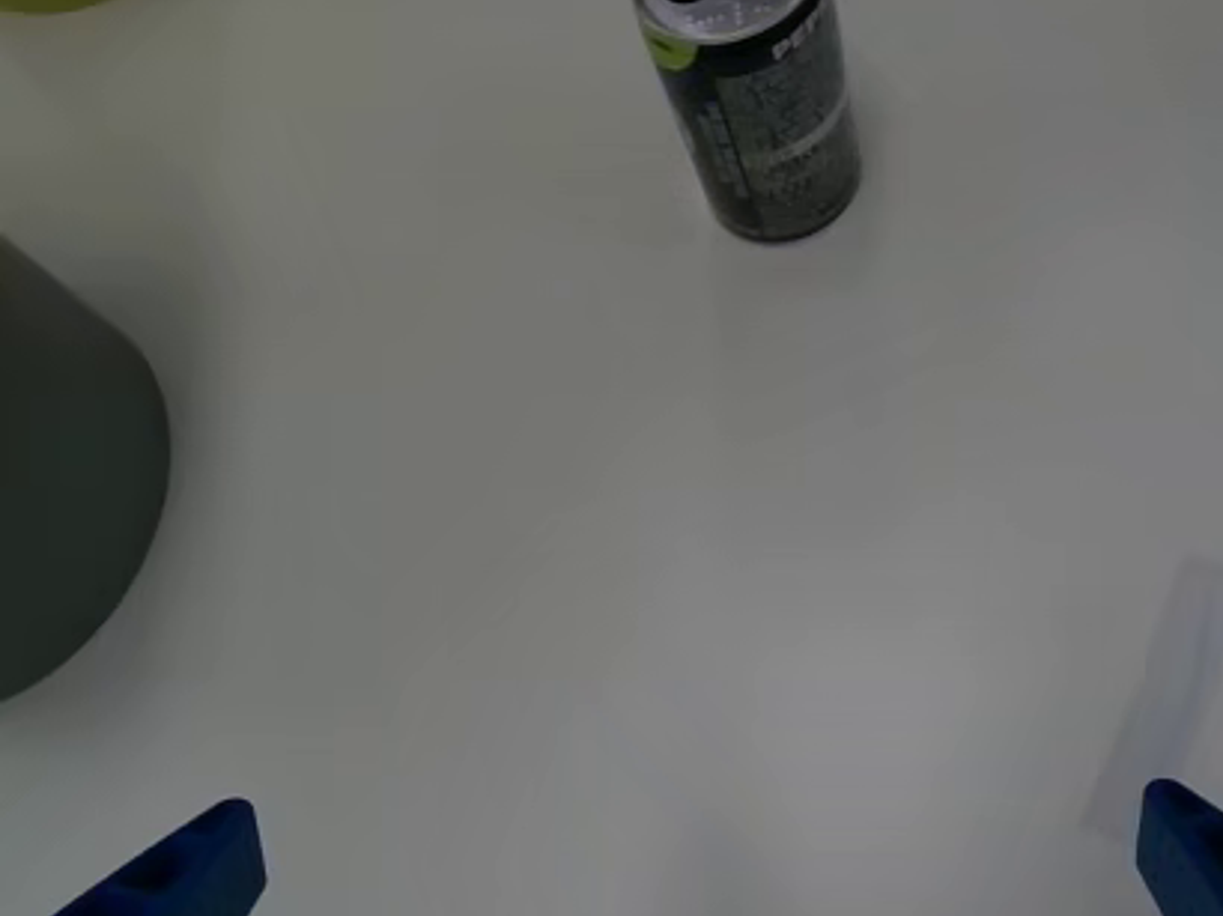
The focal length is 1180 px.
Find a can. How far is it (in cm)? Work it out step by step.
Pixel: (738, 1)
Endpoints: (661, 71), (838, 43)
Apparent size = √((838 − 661)² + (71 − 43)²) = 179 px
True size ≈ 4.8 cm
Distance from the camera = focal length × true size / apparent size = 1180 × 4.8 / 179 = 31.6 cm
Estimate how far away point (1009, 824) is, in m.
0.32
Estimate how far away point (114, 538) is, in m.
0.38
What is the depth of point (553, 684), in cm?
35.5
